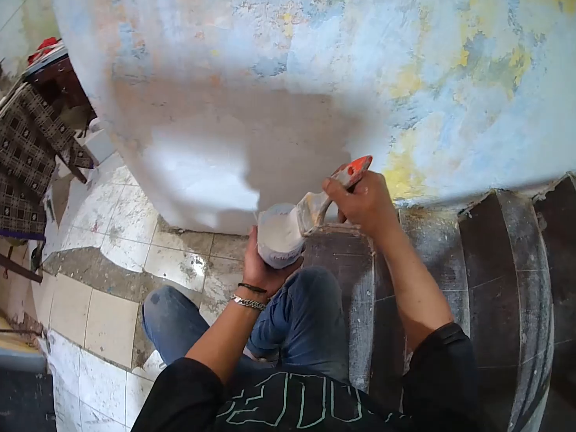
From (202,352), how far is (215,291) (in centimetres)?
61.8

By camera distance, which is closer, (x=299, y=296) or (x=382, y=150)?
(x=382, y=150)

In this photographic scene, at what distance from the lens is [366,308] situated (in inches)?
28.42

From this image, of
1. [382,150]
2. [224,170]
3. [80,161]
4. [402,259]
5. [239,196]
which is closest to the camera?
[402,259]

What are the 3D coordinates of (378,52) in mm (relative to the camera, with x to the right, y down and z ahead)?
(140, -256, 294)

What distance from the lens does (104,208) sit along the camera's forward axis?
3.448ft

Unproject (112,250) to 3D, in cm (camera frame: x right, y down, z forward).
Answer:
(-86.6, 16.9, 95.0)

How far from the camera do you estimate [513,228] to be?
1.464 ft

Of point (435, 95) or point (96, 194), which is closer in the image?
point (435, 95)

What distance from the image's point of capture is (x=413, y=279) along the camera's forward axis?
29.4 cm

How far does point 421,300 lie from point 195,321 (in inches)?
18.00

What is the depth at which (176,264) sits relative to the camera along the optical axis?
955mm

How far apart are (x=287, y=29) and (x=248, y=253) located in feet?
1.265

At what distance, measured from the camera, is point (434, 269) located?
0.589 m

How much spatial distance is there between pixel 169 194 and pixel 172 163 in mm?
209

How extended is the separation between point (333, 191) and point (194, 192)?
1.899ft

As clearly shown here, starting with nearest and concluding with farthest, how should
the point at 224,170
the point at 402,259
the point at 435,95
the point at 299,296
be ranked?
the point at 402,259
the point at 435,95
the point at 299,296
the point at 224,170

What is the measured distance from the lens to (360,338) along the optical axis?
672mm

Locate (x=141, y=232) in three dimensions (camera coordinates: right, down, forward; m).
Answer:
(-0.707, 0.078, 1.013)

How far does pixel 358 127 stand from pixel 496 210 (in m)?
0.487

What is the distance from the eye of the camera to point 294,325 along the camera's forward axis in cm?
53.1

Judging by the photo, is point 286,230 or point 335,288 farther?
point 335,288

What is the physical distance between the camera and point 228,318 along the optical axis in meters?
0.380
